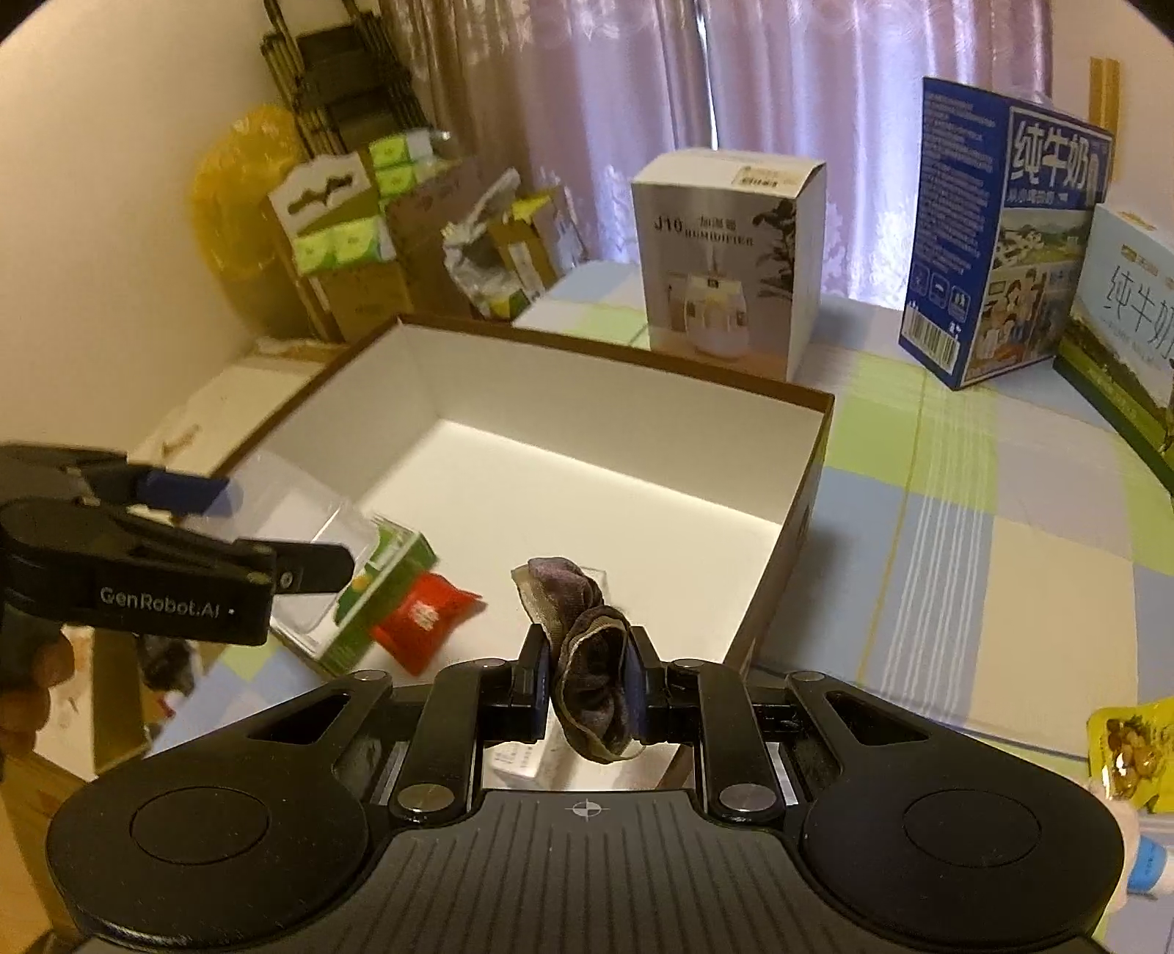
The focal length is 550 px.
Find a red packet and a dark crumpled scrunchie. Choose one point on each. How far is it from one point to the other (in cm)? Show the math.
Red packet: pixel (426, 617), depth ~ 31.6 cm
Dark crumpled scrunchie: pixel (588, 661), depth ~ 12.0 cm
Gap across the image ~ 10.1 cm
Depth gap = 31.6 - 12.0 = 19.6 cm
Total distance = sqrt(gap across the image**2 + depth gap**2) = sqrt(10.1**2 + 19.6**2) = 22.0 cm
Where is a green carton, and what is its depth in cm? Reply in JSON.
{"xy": [382, 588], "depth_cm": 33.0}
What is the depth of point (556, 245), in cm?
100.7
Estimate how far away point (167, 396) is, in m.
1.186
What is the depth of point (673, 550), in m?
0.346
